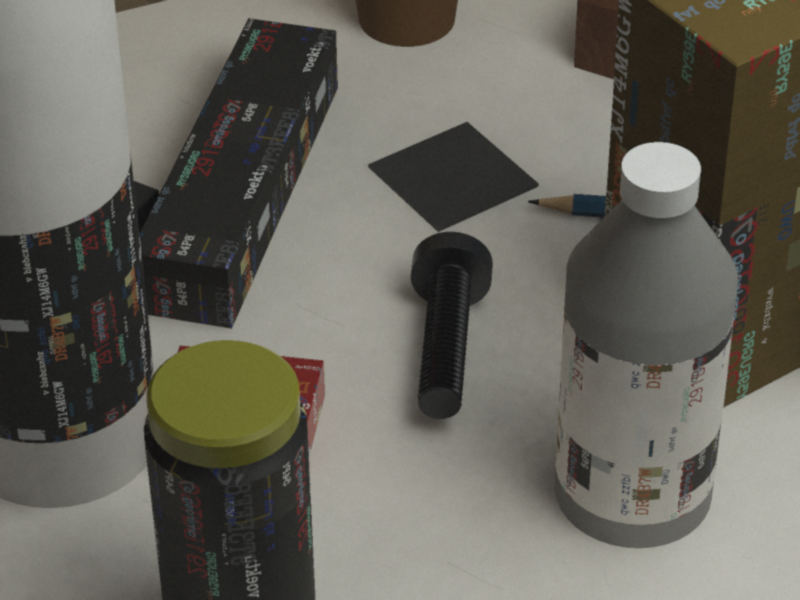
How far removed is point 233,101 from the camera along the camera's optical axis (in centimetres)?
116.6

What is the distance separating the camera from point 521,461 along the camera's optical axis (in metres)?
1.035

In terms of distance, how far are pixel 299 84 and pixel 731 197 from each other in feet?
0.941

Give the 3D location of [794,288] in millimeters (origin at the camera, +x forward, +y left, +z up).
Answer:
(1036, -174, 5)

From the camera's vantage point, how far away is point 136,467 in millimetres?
1027

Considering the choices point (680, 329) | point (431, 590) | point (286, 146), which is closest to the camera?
point (680, 329)

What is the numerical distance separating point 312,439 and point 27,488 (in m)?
0.127

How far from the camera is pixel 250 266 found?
1.114 m

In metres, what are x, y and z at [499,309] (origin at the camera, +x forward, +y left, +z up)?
(1.109, -0.047, -0.004)

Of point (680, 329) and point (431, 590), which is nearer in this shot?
point (680, 329)

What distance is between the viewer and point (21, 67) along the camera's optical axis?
86.2 cm

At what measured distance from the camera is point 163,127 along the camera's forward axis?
1.213 metres

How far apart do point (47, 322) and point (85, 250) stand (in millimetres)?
36

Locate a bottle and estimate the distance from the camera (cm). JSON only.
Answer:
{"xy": [644, 359], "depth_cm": 92.3}

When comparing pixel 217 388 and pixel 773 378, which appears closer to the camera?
pixel 217 388

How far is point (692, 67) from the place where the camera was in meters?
0.946

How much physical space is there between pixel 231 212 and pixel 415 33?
8.06 inches

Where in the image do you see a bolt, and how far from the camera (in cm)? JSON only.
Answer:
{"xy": [449, 297], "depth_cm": 107.4}

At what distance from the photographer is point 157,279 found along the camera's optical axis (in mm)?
1089
